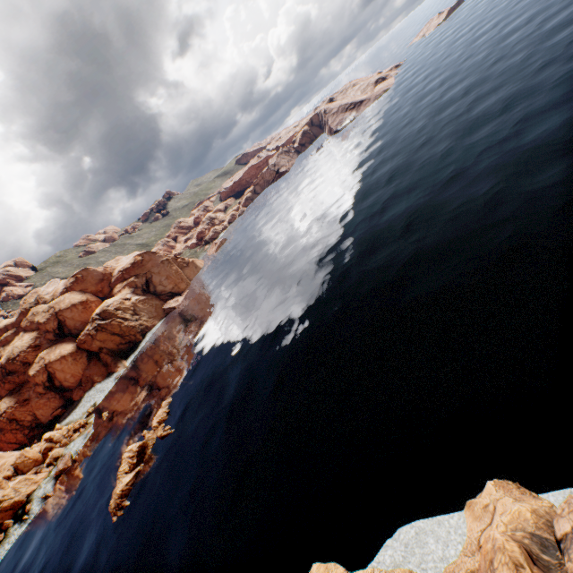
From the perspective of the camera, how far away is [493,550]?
9.58 m

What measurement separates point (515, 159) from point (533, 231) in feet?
49.1

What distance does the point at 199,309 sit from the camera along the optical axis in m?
77.9

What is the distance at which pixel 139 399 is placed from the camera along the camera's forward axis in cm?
6119

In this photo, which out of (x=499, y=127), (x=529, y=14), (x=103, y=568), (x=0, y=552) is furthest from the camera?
(x=529, y=14)

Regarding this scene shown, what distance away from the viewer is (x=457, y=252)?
31641 mm

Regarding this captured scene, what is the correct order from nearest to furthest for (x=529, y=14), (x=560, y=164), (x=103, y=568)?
(x=560, y=164) < (x=103, y=568) < (x=529, y=14)

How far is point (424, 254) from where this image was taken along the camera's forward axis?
34.9 meters

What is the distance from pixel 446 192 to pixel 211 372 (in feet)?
151

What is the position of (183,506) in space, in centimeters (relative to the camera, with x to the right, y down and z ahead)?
(-1138, 2441, 3181)

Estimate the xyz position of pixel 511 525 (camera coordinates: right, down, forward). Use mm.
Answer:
(9487, 10052, 12070)

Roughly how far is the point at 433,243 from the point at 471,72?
6241 centimetres

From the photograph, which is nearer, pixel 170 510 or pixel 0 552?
pixel 170 510

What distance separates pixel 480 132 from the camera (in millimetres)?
46625

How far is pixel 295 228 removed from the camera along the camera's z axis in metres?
72.3

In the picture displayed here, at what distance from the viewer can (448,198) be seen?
39656 millimetres

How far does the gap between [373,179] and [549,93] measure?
2834 cm

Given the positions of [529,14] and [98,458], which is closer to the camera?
[98,458]

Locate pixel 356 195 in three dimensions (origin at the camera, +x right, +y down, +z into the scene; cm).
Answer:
(1512, -1955, 6162)

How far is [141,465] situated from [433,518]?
135 ft

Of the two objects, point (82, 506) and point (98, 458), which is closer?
point (82, 506)

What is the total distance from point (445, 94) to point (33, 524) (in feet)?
412

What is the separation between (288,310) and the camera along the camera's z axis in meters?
46.7
